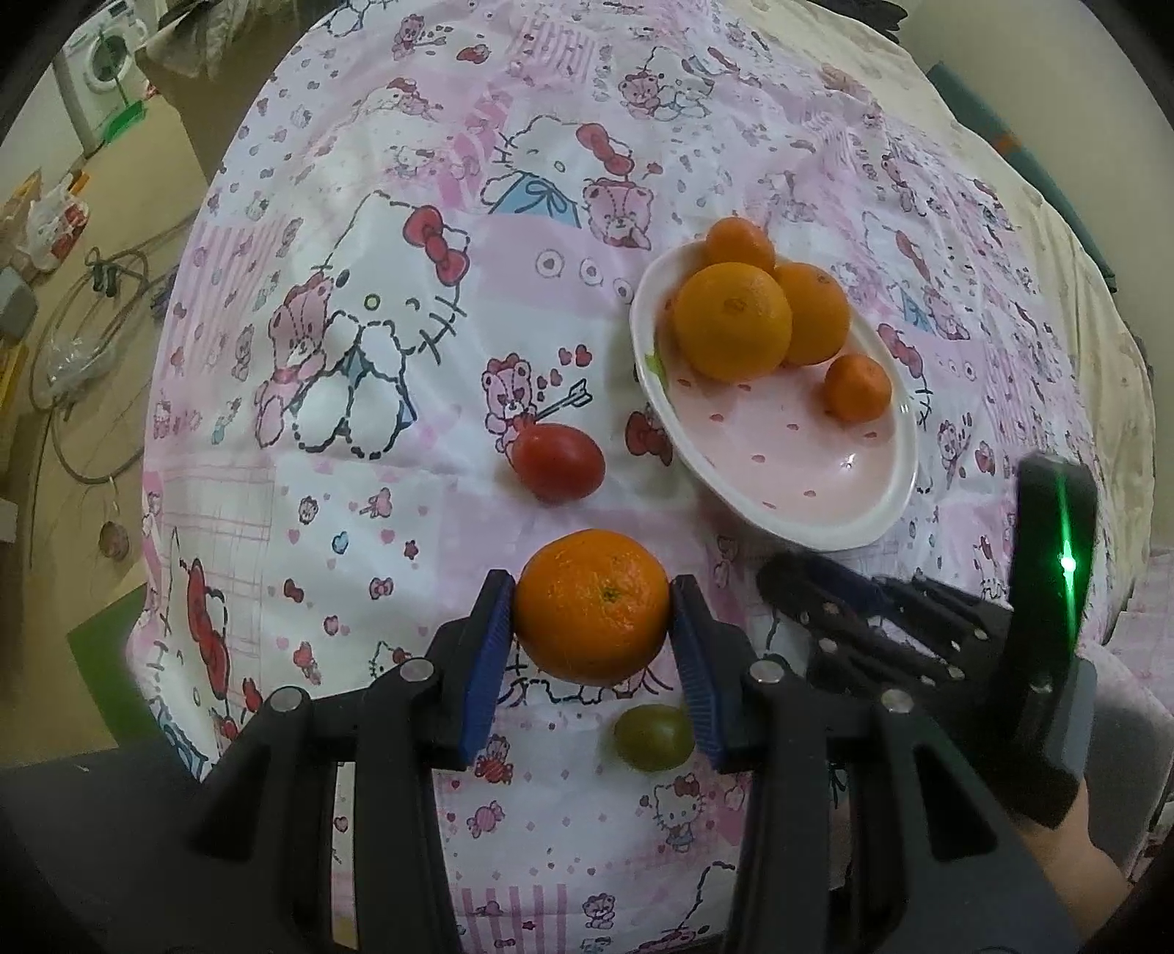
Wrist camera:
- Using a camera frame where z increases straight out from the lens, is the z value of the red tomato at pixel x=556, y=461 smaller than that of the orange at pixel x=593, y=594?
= no
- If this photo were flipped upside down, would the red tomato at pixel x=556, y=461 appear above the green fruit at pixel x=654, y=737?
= no
